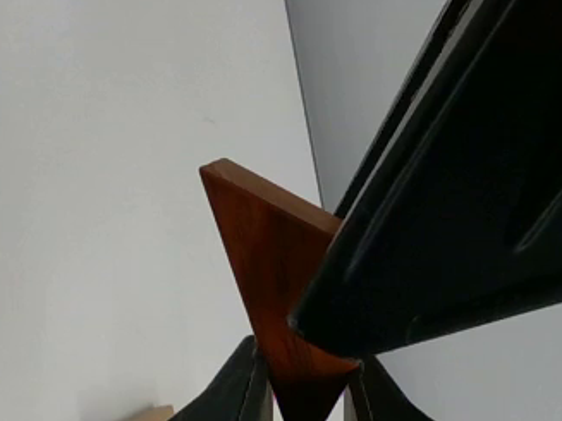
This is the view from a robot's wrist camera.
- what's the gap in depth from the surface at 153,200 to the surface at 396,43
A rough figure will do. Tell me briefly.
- Depth-wise, the surface at 396,43 exceeds the surface at 153,200 by 307 mm.
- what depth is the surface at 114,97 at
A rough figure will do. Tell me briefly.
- The z-distance from the camera to the surface at 114,97 is 429 mm.
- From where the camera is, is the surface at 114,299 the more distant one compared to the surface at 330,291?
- yep
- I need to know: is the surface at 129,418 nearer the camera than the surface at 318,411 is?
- nope
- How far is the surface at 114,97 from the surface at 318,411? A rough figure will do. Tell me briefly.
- Straight-line distance, the surface at 114,97 to the surface at 318,411: 337 mm.
